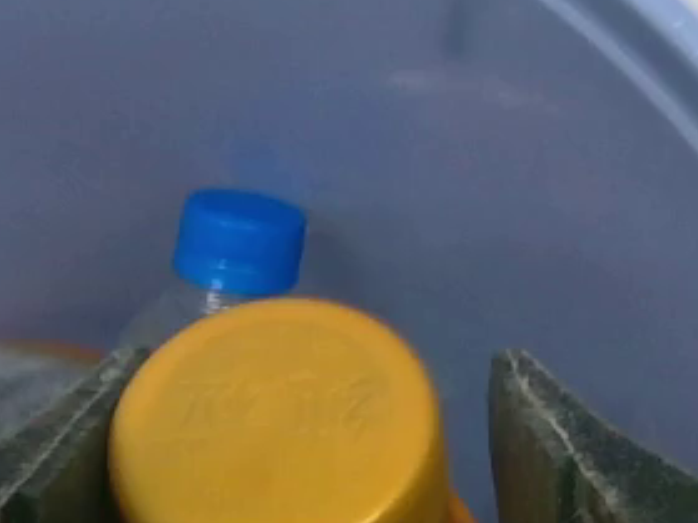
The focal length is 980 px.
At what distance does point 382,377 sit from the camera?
4.25 inches

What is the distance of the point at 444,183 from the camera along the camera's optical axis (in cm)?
19.3

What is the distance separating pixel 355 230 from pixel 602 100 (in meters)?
0.089

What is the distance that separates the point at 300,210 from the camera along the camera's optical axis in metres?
0.230

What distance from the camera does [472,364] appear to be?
225mm

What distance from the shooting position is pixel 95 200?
0.229 m

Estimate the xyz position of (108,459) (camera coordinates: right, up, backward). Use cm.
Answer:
(-2.8, -2.3, -11.3)

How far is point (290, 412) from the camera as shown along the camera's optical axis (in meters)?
0.106

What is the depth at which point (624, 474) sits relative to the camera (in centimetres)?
9.4

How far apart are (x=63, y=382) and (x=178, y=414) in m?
0.147

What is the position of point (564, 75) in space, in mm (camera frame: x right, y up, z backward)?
(33, 29, -150)

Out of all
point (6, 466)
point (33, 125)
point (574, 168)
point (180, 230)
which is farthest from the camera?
point (180, 230)

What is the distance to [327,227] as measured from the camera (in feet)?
0.756

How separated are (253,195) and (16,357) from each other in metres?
0.072

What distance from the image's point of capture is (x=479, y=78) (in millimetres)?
165

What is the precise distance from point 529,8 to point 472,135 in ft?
0.112

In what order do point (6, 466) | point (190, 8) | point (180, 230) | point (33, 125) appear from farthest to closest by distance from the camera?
point (180, 230)
point (33, 125)
point (190, 8)
point (6, 466)

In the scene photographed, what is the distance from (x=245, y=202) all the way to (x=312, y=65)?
0.051m

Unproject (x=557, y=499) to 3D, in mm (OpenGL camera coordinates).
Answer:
(21, -24, -100)

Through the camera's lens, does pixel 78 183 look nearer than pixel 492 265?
No

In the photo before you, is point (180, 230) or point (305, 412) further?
point (180, 230)

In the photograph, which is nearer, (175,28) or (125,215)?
(175,28)

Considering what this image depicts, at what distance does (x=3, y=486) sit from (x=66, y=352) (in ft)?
0.543
